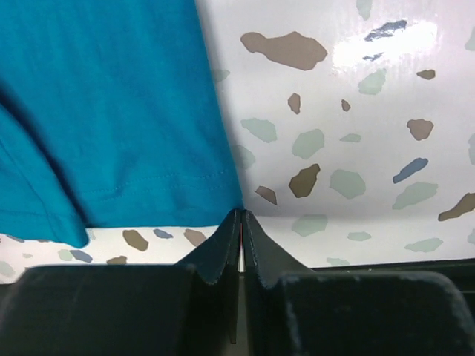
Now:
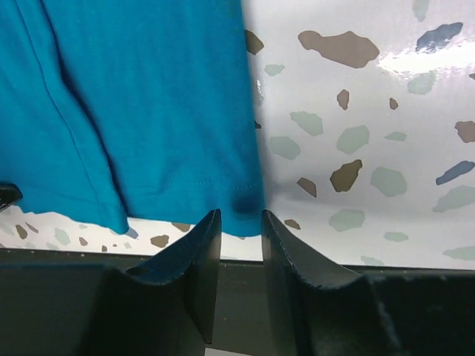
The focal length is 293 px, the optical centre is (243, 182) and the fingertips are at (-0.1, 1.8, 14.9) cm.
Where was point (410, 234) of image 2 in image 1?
[372, 233]
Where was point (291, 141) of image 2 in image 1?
[245, 149]
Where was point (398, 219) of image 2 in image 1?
[359, 220]
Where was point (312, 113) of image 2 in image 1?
[264, 120]
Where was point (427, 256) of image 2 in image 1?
[390, 252]
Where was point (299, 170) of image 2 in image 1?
[256, 178]
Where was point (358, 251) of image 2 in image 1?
[324, 254]
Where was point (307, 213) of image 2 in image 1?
[269, 222]
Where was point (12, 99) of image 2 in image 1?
out of view
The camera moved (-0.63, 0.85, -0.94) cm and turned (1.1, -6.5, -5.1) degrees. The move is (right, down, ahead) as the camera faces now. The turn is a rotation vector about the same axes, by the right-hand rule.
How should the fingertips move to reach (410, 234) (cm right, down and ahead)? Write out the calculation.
Match in image 1: (372, 233)
Lens distortion: small
With the camera's turn undone = (372, 233) rotated by (-1.1, 6.5, 5.1) degrees = (409, 256)
Parallax in y = 256 - 234 = 22 px
Pixels from centre = 256 - 182 = 74 px
Depth = (focal length * move down - pixels from centre * move ahead) / parallax = (293 * 0.85 - 74 * (-0.94)) / 22 = (249.05 - (-69.56)) / 22 = 318.61 / 22 = 14.5 cm
Right of the camera = (x - centre x) * depth / focal length = (410 - 243) * 14.5 / 293 = 8.3 cm
Down from the camera = (y - centre y) * depth / focal length = (234 - 182) * 14.5 / 293 = 2.6 cm
Offset = (right, down, depth) - fingertips = (8.3, 2.6, 14.5) - (-0.1, 1.8, 14.9) = (8.4, 0.8, -0.4) cm
Is that point where the fingertips would close? no
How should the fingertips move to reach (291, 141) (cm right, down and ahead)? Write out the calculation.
Match in image 1: (245, 149)
Lens distortion: small
With the camera's turn undone = (245, 149) rotated by (-1.1, 6.5, 5.1) degrees = (281, 156)
Parallax in y = 156 - 141 = 15 px
Pixels from centre = 156 - 182 = -26 px
Depth = (focal length * move down - pixels from centre * move ahead) / parallax = (293 * 0.85 - (-26) * (-0.94)) / 15 = (249.05 - 24.44) / 15 = 224.61 / 15 = 15.0 cm
Right of the camera = (x - centre x) * depth / focal length = (291 - 243) * 15.0 / 293 = 2.5 cm
Down from the camera = (y - centre y) * depth / focal length = (141 - 182) * 15.0 / 293 = -2.1 cm
Offset = (right, down, depth) - fingertips = (2.5, -2.1, 15.0) - (-0.1, 1.8, 14.9) = (2.6, -3.9, 0.1) cm
Is that point where the fingertips would close? no
